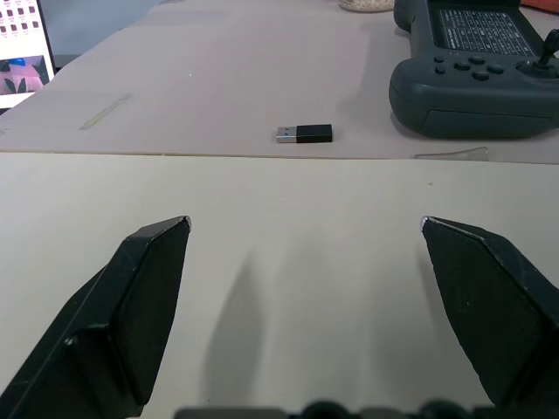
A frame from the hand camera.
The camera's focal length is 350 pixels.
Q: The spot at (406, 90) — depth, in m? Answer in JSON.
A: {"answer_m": 0.188}
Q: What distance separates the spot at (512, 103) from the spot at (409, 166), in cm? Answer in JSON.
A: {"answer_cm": 5.8}
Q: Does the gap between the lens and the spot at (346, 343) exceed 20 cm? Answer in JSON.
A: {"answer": false}
